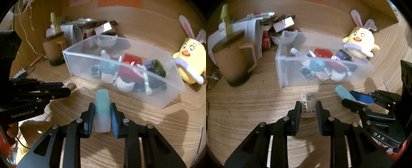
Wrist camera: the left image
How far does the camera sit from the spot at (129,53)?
About 24 cm

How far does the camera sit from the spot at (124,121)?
About 8 cm

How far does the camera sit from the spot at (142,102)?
About 15 cm

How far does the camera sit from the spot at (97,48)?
About 27 cm

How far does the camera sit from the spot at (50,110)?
About 15 cm

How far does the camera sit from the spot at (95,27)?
About 28 cm

